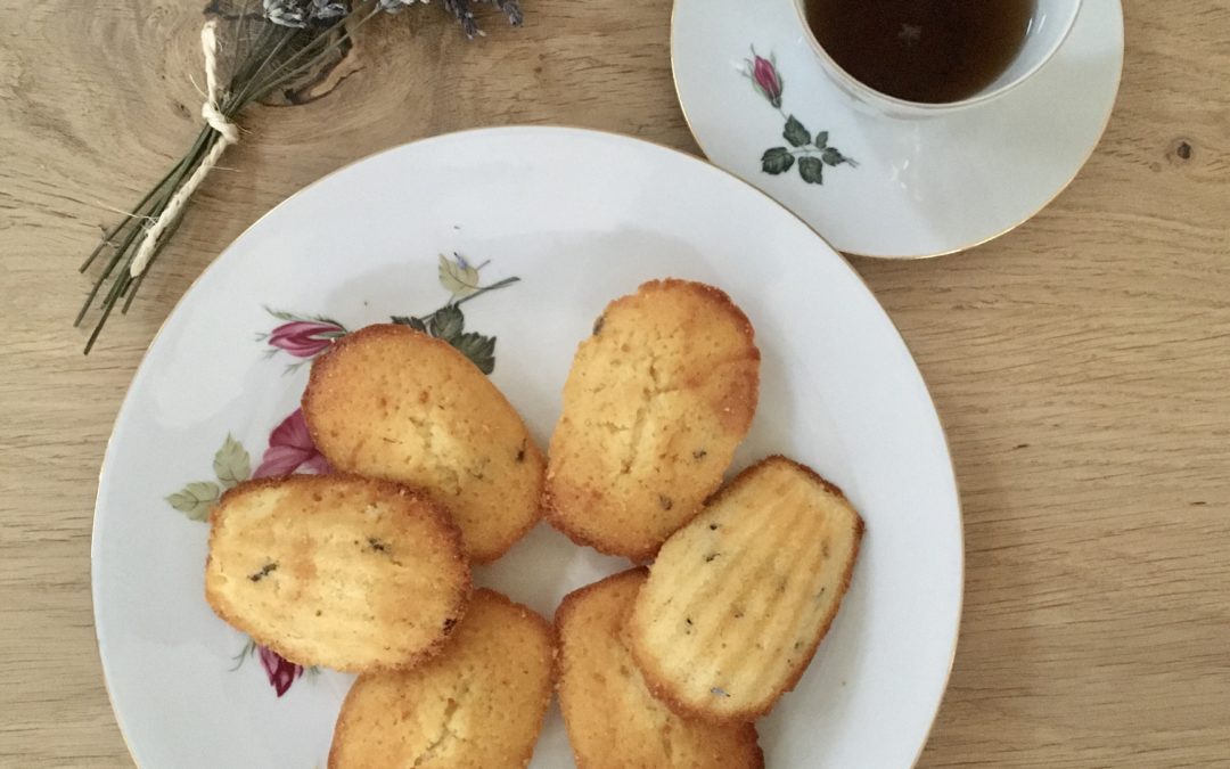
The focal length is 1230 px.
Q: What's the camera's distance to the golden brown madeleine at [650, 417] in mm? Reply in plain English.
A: The depth is 336 millimetres.
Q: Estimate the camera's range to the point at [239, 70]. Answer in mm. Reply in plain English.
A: The camera is 366 millimetres from the point at [239, 70].
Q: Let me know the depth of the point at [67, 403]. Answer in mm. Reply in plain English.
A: Approximately 369 millimetres.
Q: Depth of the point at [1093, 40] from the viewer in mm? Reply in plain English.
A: About 355 millimetres.
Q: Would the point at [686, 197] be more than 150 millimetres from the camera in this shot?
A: Yep.
